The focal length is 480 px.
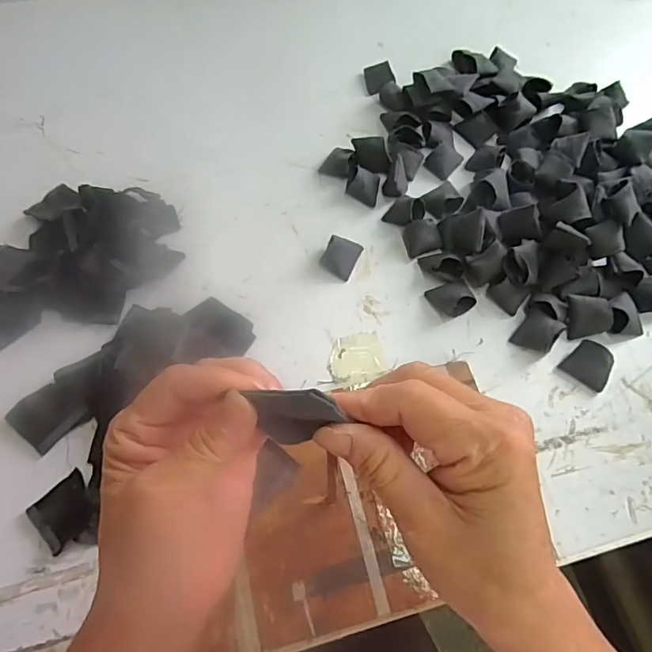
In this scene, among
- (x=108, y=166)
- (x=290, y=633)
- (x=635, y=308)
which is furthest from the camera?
(x=108, y=166)

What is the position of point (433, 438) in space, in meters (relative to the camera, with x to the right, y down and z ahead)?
(0.039, 0.041, 0.175)

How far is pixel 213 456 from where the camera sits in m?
0.187

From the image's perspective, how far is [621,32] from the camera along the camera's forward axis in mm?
734

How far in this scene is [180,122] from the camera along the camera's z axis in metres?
0.606

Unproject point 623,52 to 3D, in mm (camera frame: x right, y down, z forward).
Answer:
(441, -404, 713)

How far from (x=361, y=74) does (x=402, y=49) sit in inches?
3.53

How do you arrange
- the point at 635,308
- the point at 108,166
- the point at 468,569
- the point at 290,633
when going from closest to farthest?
the point at 468,569
the point at 290,633
the point at 635,308
the point at 108,166

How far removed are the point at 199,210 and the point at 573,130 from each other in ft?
1.449

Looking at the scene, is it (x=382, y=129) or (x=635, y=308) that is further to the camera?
(x=382, y=129)

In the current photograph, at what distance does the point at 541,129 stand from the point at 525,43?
0.226 m

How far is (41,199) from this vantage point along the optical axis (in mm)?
530

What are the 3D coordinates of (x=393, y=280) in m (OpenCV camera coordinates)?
(0.071, -0.048, 0.507)

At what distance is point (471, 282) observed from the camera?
0.499 meters

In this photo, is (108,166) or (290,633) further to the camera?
(108,166)

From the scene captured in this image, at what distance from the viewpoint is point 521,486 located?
16.4 centimetres

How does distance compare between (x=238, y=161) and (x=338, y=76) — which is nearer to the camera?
(x=238, y=161)

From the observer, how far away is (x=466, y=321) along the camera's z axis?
487 mm

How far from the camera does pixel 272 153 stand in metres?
0.586

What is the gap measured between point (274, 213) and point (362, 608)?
39.3cm

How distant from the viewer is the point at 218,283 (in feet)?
1.628

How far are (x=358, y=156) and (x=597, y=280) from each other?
288mm

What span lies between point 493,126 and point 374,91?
0.161 metres
